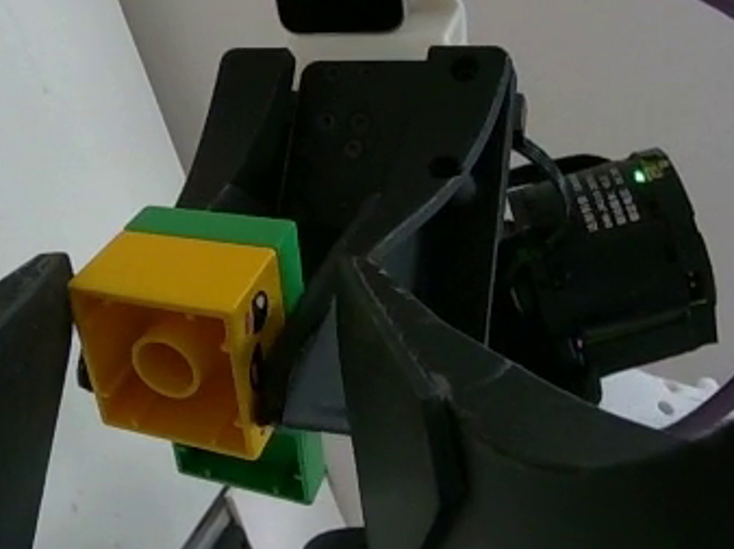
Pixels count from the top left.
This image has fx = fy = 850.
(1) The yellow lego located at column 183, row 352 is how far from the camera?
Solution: ~140 millimetres
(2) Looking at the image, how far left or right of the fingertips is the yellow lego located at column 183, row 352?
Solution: 5 millimetres left
